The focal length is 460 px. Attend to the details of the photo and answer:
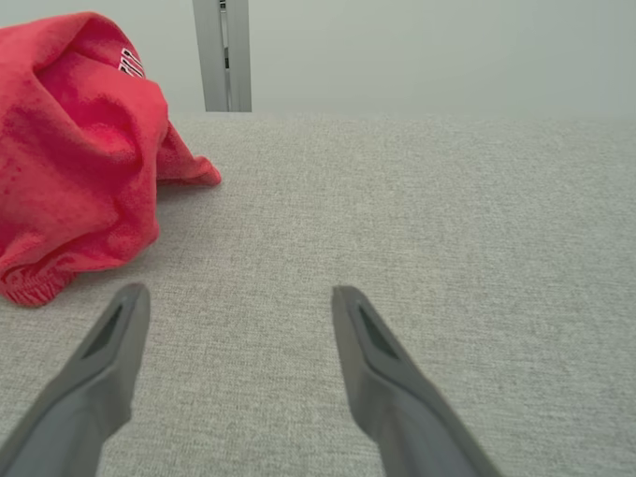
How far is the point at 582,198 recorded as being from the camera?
308mm

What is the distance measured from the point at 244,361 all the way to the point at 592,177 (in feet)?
0.867

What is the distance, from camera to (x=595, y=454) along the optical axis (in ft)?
0.579

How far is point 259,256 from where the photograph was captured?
0.790 feet

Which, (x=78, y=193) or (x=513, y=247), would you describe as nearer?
(x=78, y=193)

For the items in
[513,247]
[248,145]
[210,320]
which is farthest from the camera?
[248,145]

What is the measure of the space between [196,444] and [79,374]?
0.104 m

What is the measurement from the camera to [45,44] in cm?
16.9

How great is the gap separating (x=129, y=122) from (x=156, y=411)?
12.3 centimetres

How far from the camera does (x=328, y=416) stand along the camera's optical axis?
17.5 cm

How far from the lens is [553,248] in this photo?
0.266 metres

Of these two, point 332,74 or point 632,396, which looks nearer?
point 632,396

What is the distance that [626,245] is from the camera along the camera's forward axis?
0.273m

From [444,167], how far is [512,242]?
0.083 m

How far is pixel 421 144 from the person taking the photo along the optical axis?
1.191 ft

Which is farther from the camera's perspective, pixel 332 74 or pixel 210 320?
pixel 332 74

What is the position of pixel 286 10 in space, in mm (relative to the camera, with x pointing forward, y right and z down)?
(644, -43, -309)

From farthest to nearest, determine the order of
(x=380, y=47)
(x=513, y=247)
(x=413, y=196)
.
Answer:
(x=380, y=47), (x=413, y=196), (x=513, y=247)

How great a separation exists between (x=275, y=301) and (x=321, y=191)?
10.1 centimetres

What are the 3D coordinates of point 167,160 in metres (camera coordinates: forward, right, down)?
(0.245, -0.081, -0.043)

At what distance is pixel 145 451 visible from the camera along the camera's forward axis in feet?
0.517

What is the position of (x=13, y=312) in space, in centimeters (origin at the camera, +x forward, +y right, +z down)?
(20.0, -14.7, 3.6)

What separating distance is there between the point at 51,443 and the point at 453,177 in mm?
295
